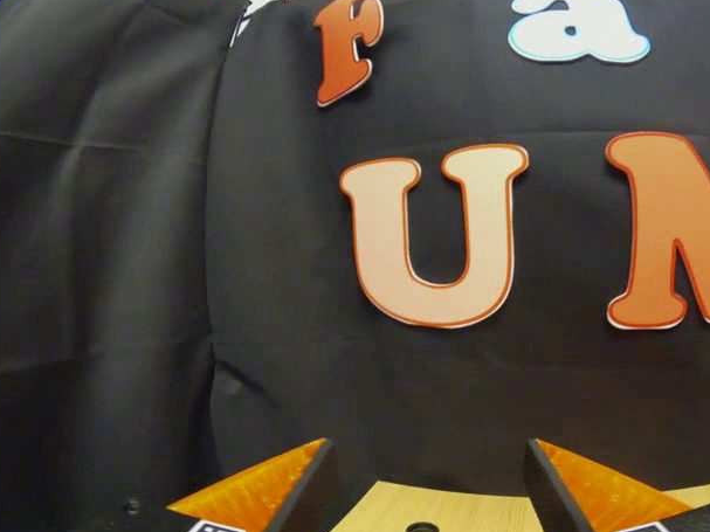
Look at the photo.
(1) How far is the surface at column 412, row 467 from where the picture was taken?
Solution: Maybe 63.8 centimetres.
(2) The surface at column 540, row 249 closer than the surface at column 255, row 42? Return a boolean.
Solution: True
(3) What's the distance from my viewpoint to the surface at column 193, row 164?
Solution: Close to 73.4 centimetres.
